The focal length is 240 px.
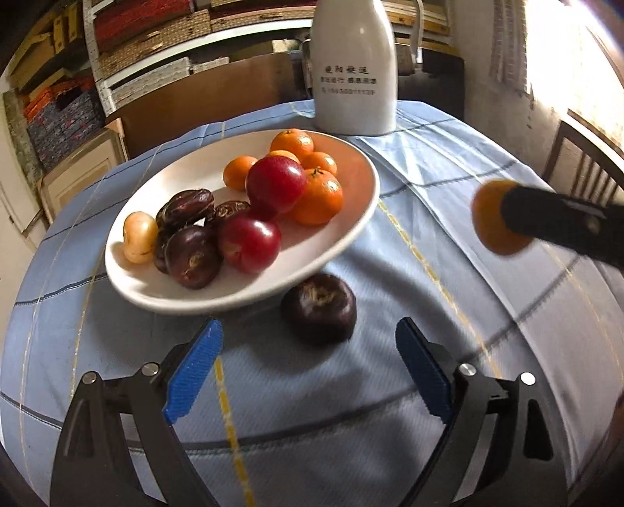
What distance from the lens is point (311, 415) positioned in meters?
0.105

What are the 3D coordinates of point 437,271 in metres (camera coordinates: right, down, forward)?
(0.094, 0.011, 0.157)

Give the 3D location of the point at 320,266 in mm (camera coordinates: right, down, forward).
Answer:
(6, 5, 125)

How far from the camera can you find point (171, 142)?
0.430 meters

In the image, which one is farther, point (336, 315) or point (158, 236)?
point (158, 236)

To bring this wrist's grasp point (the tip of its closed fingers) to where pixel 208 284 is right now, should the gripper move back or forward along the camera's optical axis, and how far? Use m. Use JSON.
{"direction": "forward", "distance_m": 0.020}

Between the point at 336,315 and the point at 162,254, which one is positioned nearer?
the point at 336,315

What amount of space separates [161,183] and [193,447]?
0.884 ft

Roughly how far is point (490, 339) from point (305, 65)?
1.116 metres

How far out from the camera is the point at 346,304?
5.04 inches

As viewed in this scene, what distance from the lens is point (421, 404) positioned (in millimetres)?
100

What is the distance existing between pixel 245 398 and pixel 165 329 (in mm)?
78

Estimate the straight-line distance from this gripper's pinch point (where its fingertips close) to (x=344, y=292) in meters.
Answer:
0.026

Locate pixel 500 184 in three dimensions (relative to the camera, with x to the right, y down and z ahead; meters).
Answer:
(0.083, -0.031, 0.075)

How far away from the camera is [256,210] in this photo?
145 millimetres

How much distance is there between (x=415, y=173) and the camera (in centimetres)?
24.6

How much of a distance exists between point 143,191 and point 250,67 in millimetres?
934

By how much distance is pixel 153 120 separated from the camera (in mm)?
774

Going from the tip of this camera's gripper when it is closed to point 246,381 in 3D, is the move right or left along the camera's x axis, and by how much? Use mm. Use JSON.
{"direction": "left", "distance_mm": 35}

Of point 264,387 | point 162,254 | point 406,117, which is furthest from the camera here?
point 406,117

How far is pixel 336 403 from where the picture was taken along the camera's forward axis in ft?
0.356

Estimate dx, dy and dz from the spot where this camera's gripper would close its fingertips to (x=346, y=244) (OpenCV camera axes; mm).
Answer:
(22, -42, 1)

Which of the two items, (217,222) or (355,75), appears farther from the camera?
(355,75)

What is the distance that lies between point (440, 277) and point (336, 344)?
3.47 inches

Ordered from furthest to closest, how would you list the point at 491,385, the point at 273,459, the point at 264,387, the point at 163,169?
the point at 163,169 > the point at 264,387 > the point at 273,459 > the point at 491,385

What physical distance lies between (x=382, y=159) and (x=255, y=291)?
0.229 meters

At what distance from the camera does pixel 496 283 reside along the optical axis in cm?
14.2
